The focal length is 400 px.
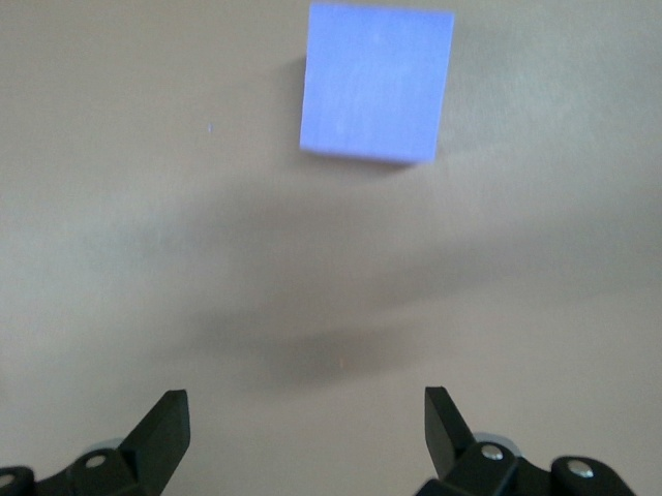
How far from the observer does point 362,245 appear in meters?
0.246

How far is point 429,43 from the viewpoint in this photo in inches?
6.80

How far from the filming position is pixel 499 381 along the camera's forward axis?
25.3 cm

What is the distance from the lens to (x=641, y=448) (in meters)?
0.252

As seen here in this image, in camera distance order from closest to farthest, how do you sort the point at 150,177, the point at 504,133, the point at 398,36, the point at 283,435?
the point at 398,36
the point at 504,133
the point at 150,177
the point at 283,435

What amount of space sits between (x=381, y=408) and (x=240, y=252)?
0.138 m

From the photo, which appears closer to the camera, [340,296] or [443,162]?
[443,162]

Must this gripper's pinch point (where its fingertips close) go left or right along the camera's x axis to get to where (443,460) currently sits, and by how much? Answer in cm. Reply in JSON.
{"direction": "right", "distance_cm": 4.5}

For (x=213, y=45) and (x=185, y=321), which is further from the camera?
(x=185, y=321)

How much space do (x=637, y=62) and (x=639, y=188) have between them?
67 mm

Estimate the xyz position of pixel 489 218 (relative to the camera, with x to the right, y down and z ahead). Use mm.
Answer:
(92, -18, 235)

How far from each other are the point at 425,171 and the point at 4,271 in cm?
29.1

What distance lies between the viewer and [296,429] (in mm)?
274

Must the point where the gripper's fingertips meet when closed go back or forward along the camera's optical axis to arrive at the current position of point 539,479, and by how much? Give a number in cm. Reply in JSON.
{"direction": "back", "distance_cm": 6.4}

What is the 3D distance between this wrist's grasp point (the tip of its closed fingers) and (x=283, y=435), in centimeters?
13.4

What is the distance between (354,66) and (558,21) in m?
0.123

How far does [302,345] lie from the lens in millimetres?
262

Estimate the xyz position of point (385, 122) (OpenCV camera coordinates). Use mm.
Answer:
(23, -57, 180)

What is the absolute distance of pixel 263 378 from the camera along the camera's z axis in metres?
0.269

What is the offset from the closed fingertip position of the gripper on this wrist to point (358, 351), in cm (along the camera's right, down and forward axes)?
(2.7, 0.6, 9.5)

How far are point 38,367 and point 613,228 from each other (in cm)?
39.1

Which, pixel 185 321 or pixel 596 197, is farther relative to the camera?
pixel 185 321

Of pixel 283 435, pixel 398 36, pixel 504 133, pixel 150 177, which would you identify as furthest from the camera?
pixel 283 435

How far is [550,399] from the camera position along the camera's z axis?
0.252 metres

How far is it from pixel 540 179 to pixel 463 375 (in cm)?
12.9

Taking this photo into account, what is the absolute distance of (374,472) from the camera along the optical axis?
27.4cm

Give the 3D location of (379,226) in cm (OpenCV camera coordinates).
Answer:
(2.8, -1.4, 24.3)
